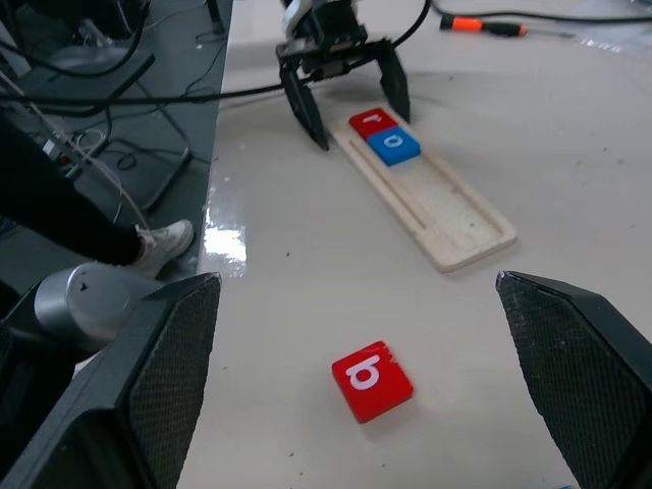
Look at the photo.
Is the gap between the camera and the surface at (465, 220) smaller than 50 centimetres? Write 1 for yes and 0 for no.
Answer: 1
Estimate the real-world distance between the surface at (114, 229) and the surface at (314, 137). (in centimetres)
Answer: 90.5 centimetres.
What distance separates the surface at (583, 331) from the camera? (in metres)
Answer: 0.069 metres.
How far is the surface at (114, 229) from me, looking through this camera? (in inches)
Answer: 41.1 inches.
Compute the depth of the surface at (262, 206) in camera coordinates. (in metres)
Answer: 0.286 metres.
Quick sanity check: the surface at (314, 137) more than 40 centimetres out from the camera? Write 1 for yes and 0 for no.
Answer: 0
